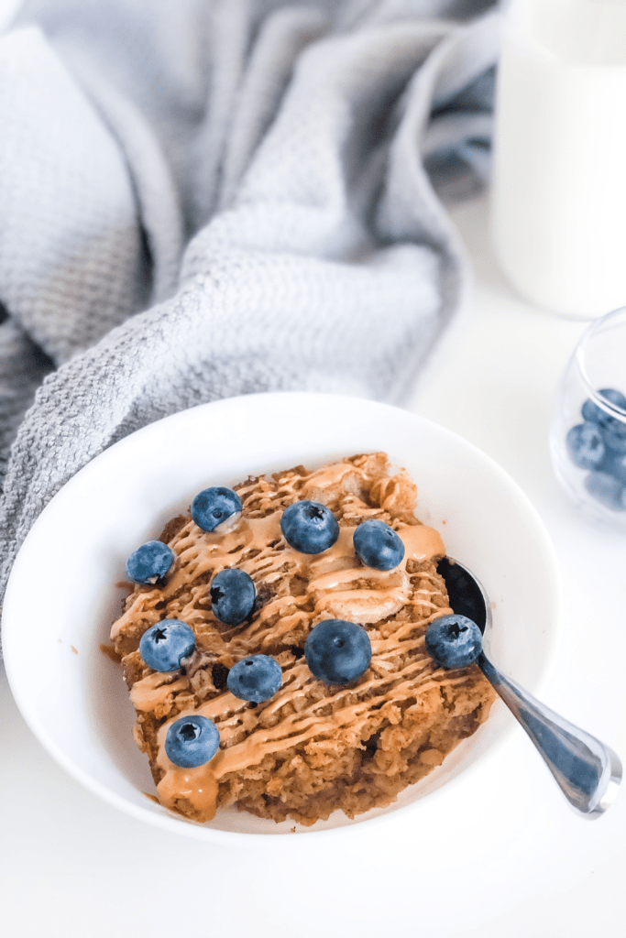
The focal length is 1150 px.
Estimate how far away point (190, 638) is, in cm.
30.3
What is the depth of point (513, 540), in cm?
32.2
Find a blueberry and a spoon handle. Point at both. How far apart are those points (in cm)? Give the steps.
Blueberry: pixel (338, 651), depth ≈ 29.3 cm
Spoon handle: pixel (562, 747), depth ≈ 28.0 cm
Offset across the image ≈ 5.8 cm
Depth offset = 29.3 - 28.0 = 1.3 cm
Straight-line distance = sqrt(offset across the image^2 + depth offset^2) = sqrt(5.8^2 + 1.3^2) = 5.9 cm
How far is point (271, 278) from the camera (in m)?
0.377
